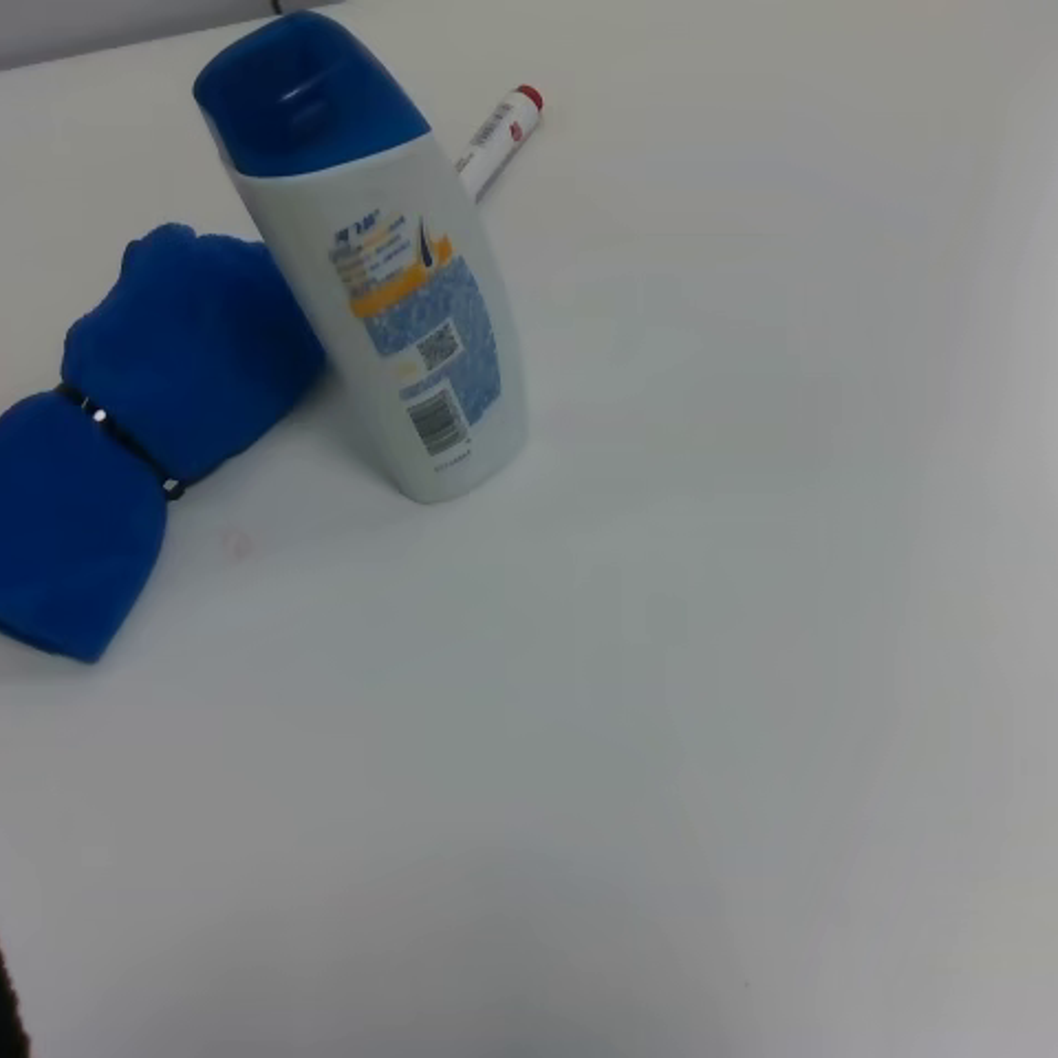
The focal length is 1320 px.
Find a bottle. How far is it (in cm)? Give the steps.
Location: (353, 197)
Endpoints: (296, 295), (471, 201)
Apparent size = √((471 - 296)² + (295 - 201)²) = 199 px
True size ≈ 5.2 cm
Distance = focal length × true size / apparent size = 1320 × 5.2 / 199 = 34.5 cm
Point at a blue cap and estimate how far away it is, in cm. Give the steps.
Location: (296, 100)
Endpoints: (222, 143), (378, 62)
Apparent size = √((378 - 222)² + (143 - 62)²) = 176 px
True size ≈ 4.2 cm
Distance = focal length × true size / apparent size = 1320 × 4.2 / 176 = 31.5 cm
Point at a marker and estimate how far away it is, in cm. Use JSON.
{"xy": [510, 122], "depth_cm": 50.3}
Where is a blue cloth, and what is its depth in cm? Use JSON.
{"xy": [197, 353], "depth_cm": 40.6}
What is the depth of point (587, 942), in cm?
32.2
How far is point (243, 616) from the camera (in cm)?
39.4
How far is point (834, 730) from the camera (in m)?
0.348
